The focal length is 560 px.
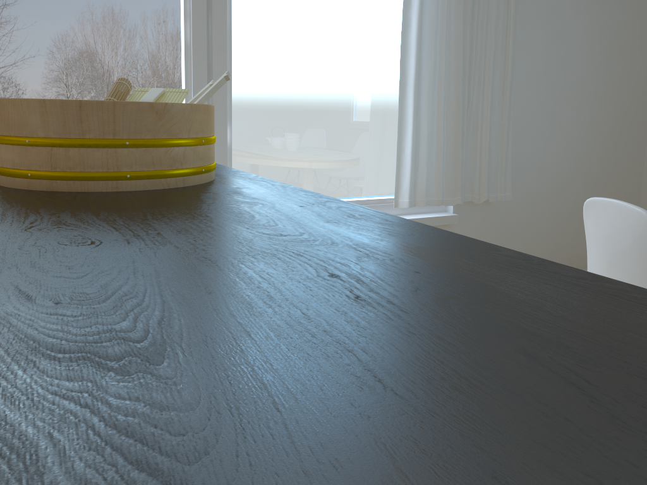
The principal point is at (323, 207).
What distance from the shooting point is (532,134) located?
10.9 ft

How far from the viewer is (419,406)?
246 millimetres

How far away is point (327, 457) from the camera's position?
21cm

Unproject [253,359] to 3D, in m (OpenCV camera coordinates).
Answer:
(-0.04, 0.08, 0.29)

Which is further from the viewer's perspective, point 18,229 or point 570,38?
point 570,38

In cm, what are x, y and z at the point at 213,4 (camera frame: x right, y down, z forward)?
(-47, -86, 238)

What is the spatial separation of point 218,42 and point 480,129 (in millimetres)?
1454

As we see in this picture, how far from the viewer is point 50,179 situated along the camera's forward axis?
0.84m

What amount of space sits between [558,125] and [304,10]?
1775 millimetres

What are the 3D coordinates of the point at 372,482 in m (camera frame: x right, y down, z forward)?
(0.02, 0.10, 0.19)

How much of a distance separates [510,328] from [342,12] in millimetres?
2574

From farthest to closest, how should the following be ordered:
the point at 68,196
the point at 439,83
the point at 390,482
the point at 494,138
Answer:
the point at 494,138 > the point at 439,83 > the point at 68,196 > the point at 390,482

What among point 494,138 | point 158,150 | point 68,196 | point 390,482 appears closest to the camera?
point 390,482

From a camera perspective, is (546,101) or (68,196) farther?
(546,101)

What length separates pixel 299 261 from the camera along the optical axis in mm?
482

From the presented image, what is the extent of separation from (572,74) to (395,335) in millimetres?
3520

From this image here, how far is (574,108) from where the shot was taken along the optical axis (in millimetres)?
3457

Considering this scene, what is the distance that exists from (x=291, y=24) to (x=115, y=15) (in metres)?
0.78

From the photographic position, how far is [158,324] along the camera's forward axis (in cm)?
33

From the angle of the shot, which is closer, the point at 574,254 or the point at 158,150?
the point at 158,150

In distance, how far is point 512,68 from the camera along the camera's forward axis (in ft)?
10.1

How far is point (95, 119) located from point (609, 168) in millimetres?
3648

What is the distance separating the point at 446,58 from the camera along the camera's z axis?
281 cm
